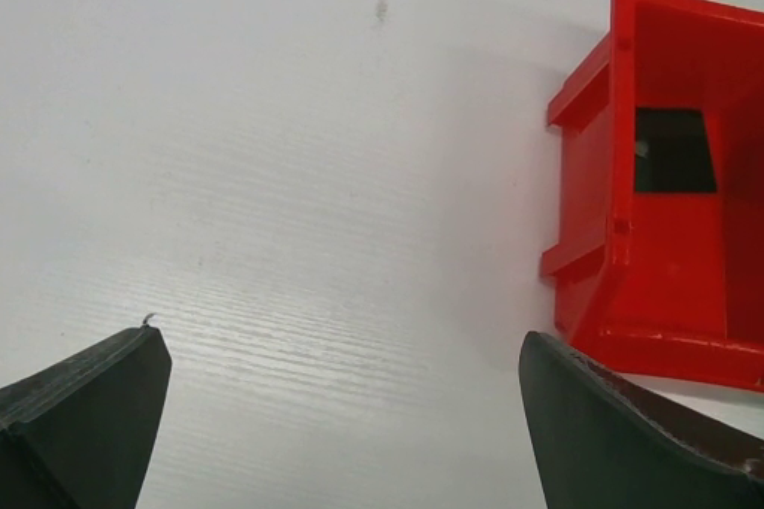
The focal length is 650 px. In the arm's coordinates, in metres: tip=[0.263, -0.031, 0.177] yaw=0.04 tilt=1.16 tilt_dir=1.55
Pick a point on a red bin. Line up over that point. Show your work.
Red bin: at (702, 266)
Spot straight below the gripper: (304, 395)
Gap right in the picture ≈ 0.218 m
Gap up in the picture ≈ 0.074 m
Picture right, in the arm's axes = (cos(yaw), sin(yaw)) = (cos(0.04), sin(0.04)) = (0.999, 0.040)
Picture up, in the arm's axes = (-sin(yaw), cos(yaw)) = (-0.040, 0.999)
Move = gap right · picture right + gap up · picture up = 0.218 · (0.999, 0.040) + 0.074 · (-0.040, 0.999) = (0.215, 0.083) m
Goal = tip + move = (0.263, -0.031) + (0.215, 0.083) = (0.478, 0.052) m
Distance to move = √(0.215² + 0.083²) = 0.230 m
Lined up to begin with (within 0.02 m)? 0.230 ≥ 0.02, so no
